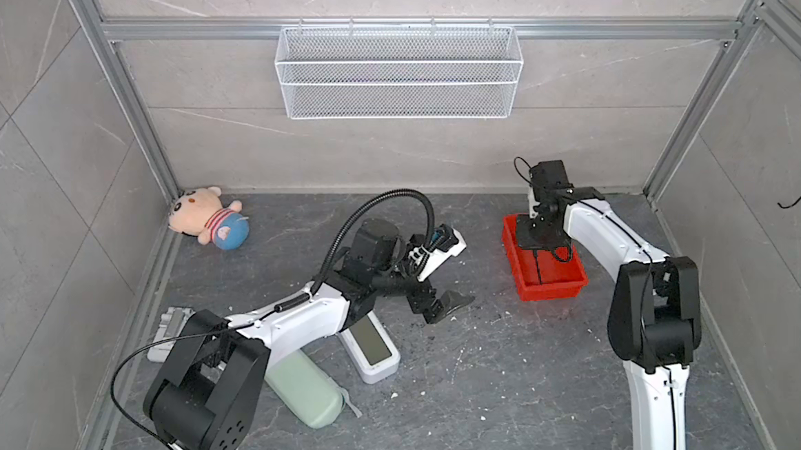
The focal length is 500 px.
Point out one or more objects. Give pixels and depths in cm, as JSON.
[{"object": "pink plush pig toy", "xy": [203, 213], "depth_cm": 109.0}, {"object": "white wire mesh basket", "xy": [320, 79], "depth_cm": 90.2}]
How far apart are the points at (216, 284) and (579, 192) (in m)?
0.740
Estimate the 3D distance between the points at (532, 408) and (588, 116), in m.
0.640
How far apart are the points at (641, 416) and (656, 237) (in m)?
0.619
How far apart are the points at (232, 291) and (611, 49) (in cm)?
91.3
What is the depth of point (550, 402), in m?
0.902
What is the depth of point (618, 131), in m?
1.150
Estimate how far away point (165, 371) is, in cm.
50.5
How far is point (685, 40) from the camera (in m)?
0.973
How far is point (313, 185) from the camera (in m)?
1.270
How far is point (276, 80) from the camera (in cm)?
89.2
